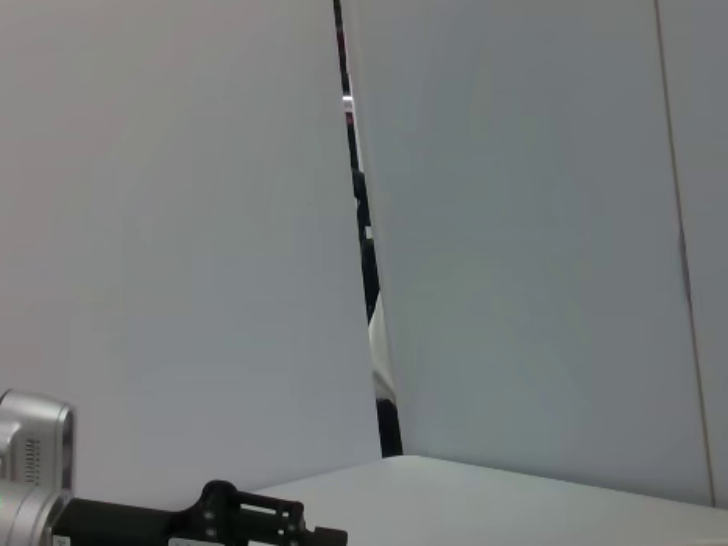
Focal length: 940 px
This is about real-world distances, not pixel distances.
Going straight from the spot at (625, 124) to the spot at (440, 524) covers 33.6 cm.
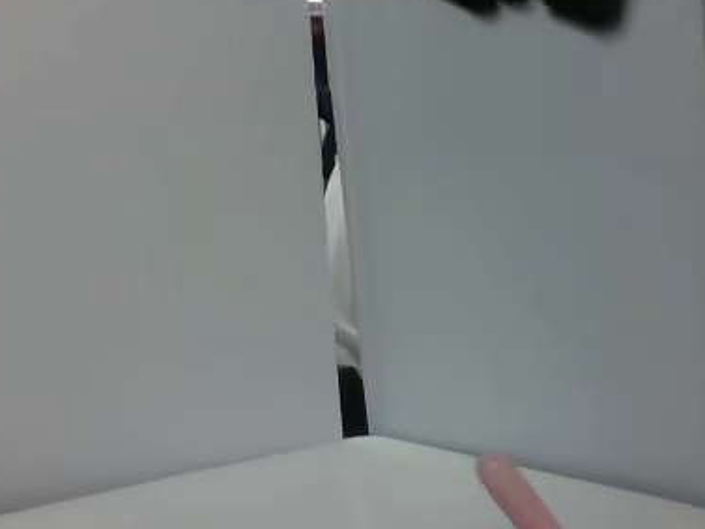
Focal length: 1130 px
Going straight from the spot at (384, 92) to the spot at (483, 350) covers 22.9 cm.
